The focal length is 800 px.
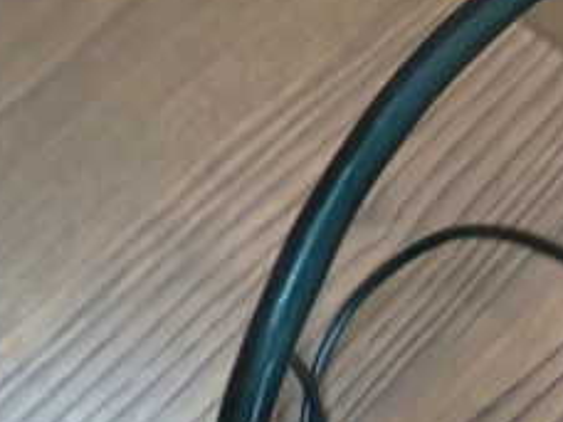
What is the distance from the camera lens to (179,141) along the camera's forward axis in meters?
0.335

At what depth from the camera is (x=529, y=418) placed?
30.0 cm

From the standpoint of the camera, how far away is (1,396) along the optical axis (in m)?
0.295

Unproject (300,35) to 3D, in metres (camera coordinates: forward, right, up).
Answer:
(0.356, 0.007, 0.077)

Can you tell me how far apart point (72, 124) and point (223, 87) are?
66mm

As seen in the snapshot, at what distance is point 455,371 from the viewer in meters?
0.305

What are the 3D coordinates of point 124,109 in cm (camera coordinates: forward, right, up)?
(34.0, -6.8, 4.3)

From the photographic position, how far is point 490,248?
1.060 ft

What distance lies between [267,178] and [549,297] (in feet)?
0.393

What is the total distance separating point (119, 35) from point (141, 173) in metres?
0.068

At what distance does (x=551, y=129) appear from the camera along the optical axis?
1.128 ft

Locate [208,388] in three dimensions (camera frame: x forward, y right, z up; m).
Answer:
(0.299, -0.028, -0.067)

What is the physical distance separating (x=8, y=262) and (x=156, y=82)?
0.099 m

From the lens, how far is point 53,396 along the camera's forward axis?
29.5cm

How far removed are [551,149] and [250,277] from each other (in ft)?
0.449

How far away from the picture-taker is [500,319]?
0.313 m

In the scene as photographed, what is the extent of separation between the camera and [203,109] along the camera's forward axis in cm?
34.1
